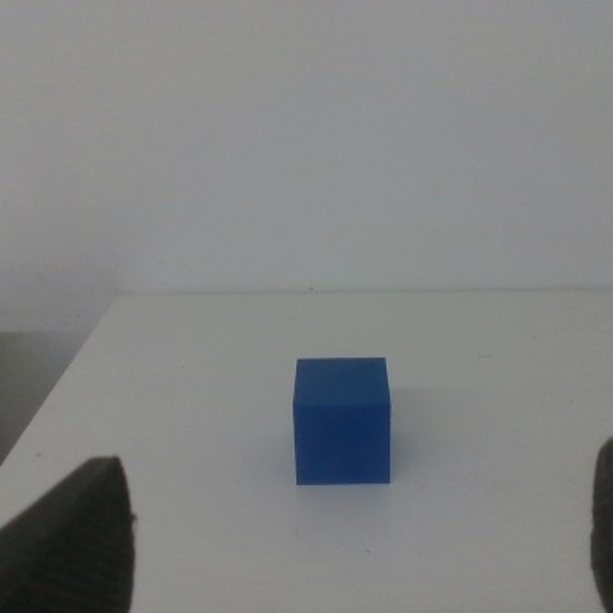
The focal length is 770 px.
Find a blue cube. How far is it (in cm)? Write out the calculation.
Position in the image: (341, 383)
Endpoints: (341, 358), (341, 482)
Span in the image = 482 - 358 = 124 px
Physical span: about 6.9 cm
Depth = focal length * physical span / span in the image = 770 * 6.9 / 124 = 42.8 cm
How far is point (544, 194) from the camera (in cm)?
61.7
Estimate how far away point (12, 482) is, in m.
0.433
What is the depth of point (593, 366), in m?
0.535
